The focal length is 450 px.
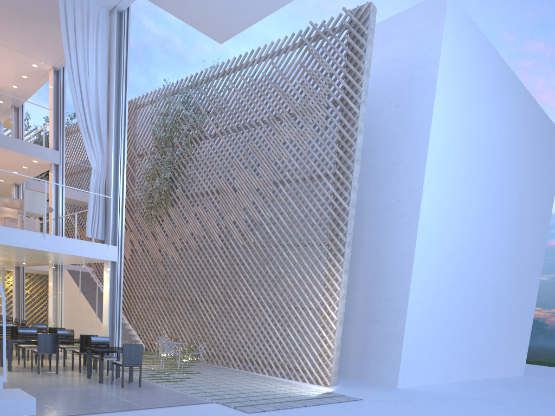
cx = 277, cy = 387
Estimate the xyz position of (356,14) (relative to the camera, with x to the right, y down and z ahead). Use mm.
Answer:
(868, -4078, 4874)

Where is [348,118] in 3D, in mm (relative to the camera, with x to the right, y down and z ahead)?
(800, -3014, 5006)

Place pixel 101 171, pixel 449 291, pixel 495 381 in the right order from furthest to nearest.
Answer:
pixel 495 381 > pixel 449 291 > pixel 101 171

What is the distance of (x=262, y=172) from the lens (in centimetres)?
576

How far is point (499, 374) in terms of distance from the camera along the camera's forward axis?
831 cm

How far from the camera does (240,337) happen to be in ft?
20.3

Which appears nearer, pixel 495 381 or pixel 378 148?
pixel 378 148

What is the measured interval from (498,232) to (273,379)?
4.59 m

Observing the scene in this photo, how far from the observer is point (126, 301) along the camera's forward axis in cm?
802

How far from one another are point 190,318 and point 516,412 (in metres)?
4.61

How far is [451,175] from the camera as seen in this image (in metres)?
5.83

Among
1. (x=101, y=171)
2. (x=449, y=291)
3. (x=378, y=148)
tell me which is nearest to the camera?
(x=101, y=171)

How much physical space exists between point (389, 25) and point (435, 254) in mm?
2908

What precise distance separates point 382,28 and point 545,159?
423cm

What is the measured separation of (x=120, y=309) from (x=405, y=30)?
16.0 feet

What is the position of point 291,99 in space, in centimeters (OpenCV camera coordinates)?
(17, -352, 546)

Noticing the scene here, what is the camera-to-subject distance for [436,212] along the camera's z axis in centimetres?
572

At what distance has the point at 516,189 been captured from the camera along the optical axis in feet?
24.2

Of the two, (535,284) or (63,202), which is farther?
(535,284)

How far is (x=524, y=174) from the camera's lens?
7.51 m

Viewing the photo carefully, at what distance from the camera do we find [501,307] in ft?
25.6

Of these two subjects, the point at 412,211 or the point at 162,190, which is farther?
the point at 162,190

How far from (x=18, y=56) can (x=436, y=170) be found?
5.46 meters
